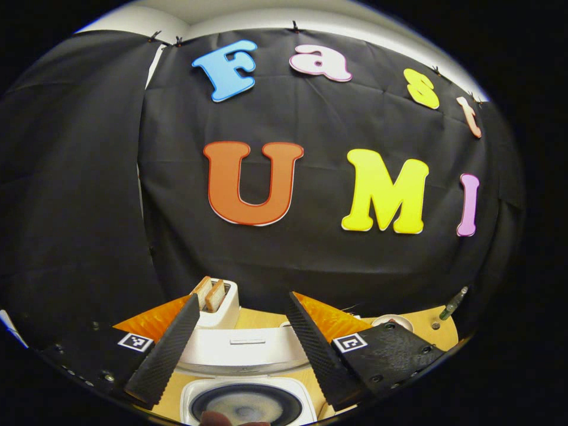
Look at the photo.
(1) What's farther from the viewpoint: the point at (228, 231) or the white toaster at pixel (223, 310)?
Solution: the point at (228, 231)
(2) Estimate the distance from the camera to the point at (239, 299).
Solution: 0.634 meters
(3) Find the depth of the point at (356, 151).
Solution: 0.552 meters
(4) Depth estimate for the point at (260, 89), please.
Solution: 0.515 meters
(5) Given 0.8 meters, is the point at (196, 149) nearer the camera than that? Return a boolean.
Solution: true
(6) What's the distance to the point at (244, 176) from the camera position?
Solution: 0.578 meters
